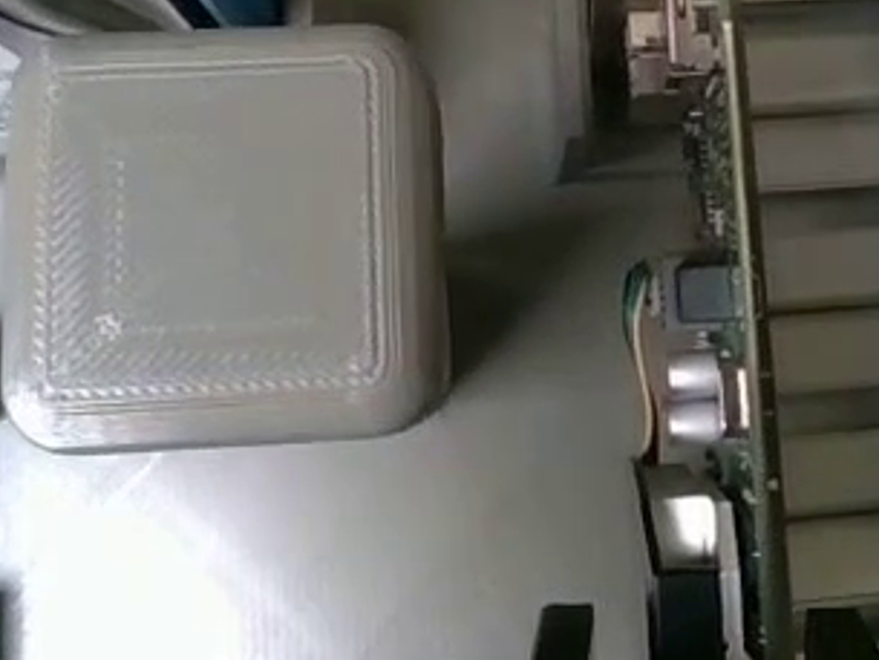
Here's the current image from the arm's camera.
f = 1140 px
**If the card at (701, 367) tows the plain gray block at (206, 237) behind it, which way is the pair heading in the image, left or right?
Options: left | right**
right

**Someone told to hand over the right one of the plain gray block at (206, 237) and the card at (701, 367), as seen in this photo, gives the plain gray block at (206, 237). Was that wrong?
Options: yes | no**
yes

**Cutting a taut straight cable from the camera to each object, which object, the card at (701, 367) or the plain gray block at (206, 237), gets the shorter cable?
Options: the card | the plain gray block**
the plain gray block

